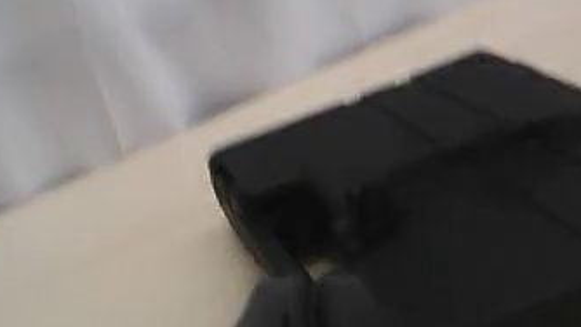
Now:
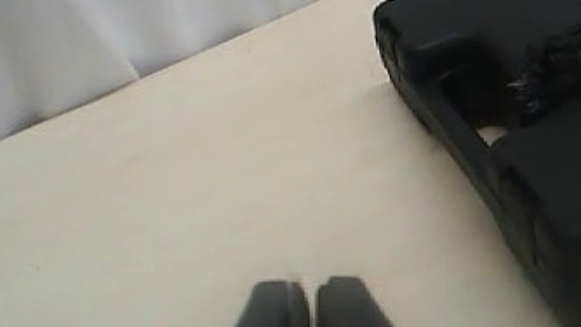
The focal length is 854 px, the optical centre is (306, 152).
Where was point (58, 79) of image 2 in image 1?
out of view
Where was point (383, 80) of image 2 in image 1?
[221, 221]
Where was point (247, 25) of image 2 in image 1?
[84, 167]
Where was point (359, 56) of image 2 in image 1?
[197, 199]
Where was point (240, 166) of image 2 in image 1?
[74, 316]
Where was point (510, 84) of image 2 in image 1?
[332, 225]
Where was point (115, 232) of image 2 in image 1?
out of view
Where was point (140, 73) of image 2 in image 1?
out of view
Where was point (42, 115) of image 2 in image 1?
out of view
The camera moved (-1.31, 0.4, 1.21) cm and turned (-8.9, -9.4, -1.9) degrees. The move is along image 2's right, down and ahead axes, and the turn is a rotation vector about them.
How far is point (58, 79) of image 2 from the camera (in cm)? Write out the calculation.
Same point in image 1: out of view, so can't triangulate
Depth: about 64.3 cm
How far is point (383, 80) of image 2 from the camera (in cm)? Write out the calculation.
Same point in image 1: (221, 221)
Lens distortion: small
With the camera's turn undone = (221, 221) rotated by (8.9, 9.4, 1.9) degrees = (362, 87)
Shift in x = 362 - 383 = -21 px
Pixels from centre = 362 - 306 = 56 px
Depth = (focal length * move right - pixels from centre * move ahead) / shift = (854 * (-1.31) - 56 * 1.21) / (-21) = (-1118.74 - 67.76) / (-21) = -1186.5 / (-21) = 56.5 cm
